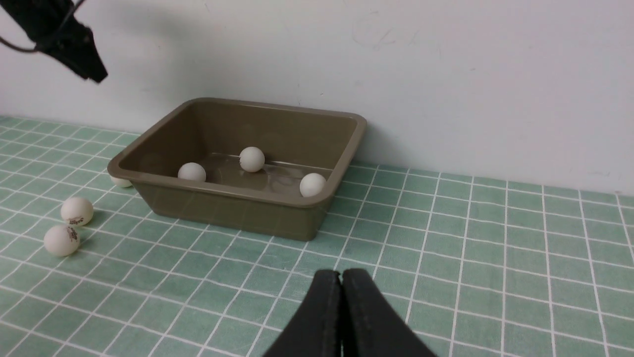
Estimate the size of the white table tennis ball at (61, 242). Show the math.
True size ~ 4.0 cm
Edges: (61, 225), (61, 256)
Size in the image = 256 - 225 = 31 px
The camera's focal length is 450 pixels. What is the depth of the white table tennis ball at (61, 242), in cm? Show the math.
Distance from the camera = focal length * true size / size in the image = 450 * 4.0 / 31 = 58.1 cm
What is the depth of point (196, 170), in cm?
68.2
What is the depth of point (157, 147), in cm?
66.9
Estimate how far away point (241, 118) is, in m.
0.728
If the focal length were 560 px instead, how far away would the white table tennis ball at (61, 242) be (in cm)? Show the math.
Distance from the camera = focal length * true size / size in the image = 560 * 4.0 / 31 = 72.3 cm
